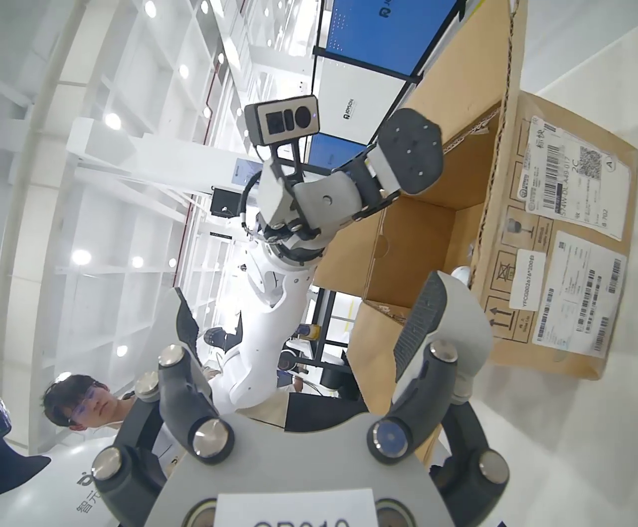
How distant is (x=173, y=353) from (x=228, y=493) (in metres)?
0.043

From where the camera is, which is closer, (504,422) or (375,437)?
(375,437)

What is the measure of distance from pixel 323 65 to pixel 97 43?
2.789m

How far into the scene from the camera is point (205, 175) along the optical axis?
3.942m

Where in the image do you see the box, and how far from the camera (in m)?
[409,240], 0.500 m

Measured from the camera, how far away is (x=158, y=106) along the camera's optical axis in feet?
12.688

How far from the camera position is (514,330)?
0.663 ft

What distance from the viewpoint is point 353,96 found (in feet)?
8.914

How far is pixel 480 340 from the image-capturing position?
7.8 centimetres

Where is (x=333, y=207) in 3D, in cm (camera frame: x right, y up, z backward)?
(1.9, 4.6, -20.6)

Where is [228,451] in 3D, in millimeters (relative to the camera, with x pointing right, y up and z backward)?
(-20, -45, -57)

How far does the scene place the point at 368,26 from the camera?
1.935m

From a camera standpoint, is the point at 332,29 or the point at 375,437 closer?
the point at 375,437

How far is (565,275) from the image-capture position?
201 mm

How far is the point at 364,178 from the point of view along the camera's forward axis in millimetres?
204

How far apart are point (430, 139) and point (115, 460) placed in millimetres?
216

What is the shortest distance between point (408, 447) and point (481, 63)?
32.7 centimetres

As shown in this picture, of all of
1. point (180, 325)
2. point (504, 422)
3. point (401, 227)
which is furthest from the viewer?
point (401, 227)
